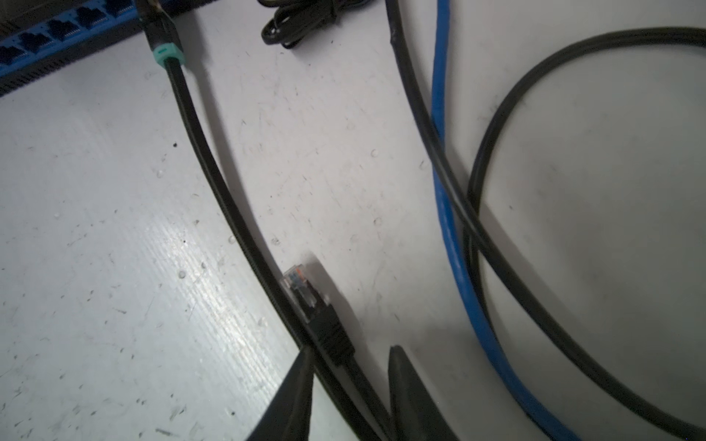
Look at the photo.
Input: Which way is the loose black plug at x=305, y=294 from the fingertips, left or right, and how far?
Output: left: 2 cm
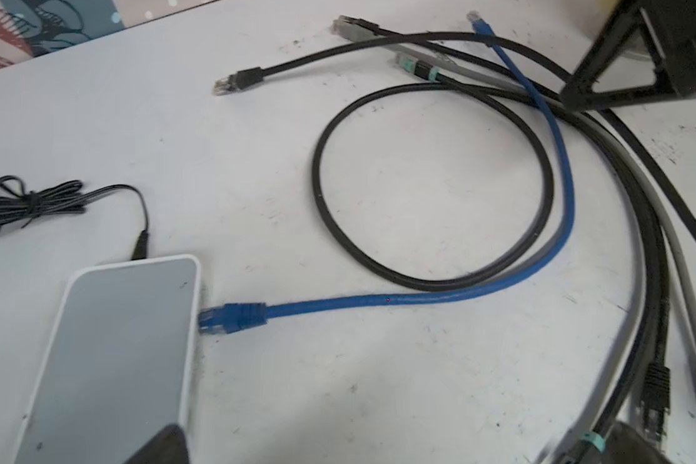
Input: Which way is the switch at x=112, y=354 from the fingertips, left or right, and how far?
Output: left: 14 cm
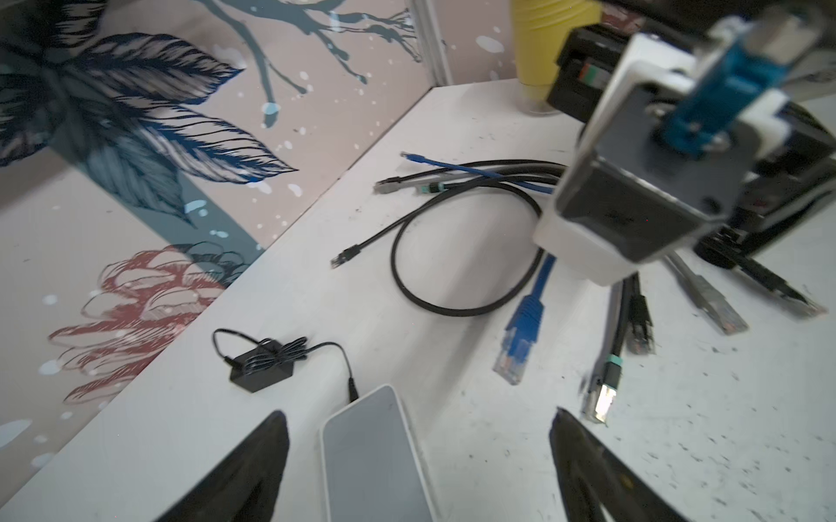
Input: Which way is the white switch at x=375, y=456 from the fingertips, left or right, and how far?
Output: left: 3 cm
